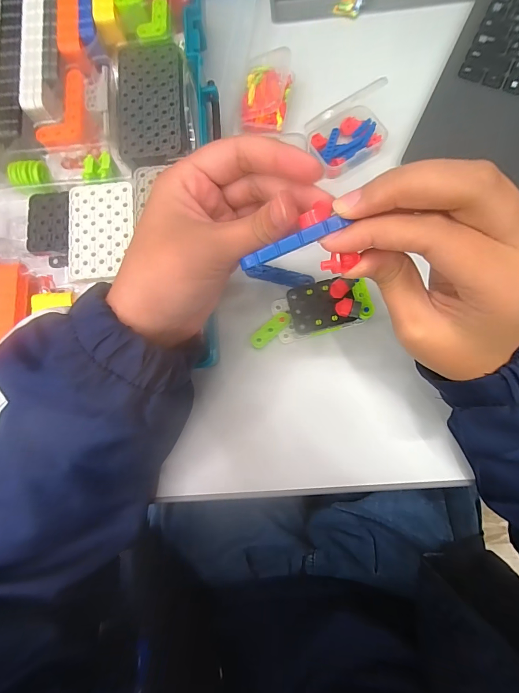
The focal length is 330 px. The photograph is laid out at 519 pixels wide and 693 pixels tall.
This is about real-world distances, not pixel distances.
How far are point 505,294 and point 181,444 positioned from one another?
0.764 feet

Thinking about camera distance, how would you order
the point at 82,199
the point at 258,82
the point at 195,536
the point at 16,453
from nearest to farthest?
1. the point at 16,453
2. the point at 82,199
3. the point at 258,82
4. the point at 195,536

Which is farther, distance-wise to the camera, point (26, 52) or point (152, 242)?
point (26, 52)

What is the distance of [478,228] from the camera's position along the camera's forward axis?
0.126m

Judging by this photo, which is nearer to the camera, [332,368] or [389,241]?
[389,241]

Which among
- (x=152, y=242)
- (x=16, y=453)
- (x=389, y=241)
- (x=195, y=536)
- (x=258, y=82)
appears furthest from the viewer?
(x=195, y=536)

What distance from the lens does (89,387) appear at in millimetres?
173

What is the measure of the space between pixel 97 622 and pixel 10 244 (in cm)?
30.4

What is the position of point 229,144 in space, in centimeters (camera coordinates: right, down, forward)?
(-1.5, -10.1, 16.6)

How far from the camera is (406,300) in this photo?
16.2 cm

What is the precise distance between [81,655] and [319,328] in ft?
0.829

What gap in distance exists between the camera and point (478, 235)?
0.126 meters

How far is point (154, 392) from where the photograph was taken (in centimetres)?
18.5

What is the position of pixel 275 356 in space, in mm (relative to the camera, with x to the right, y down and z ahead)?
(13, 8, 276)

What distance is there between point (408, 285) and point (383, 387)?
12.7 cm

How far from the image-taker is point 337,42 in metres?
0.330

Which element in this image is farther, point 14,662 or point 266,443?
point 266,443

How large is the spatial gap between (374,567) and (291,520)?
0.106 m

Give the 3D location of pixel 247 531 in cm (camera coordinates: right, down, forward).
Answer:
(-1.4, 21.3, 38.2)

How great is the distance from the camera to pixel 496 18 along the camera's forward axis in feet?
0.999

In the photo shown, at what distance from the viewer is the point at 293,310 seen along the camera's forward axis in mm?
260

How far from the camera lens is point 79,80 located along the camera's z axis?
0.274 metres

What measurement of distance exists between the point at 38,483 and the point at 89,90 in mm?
301
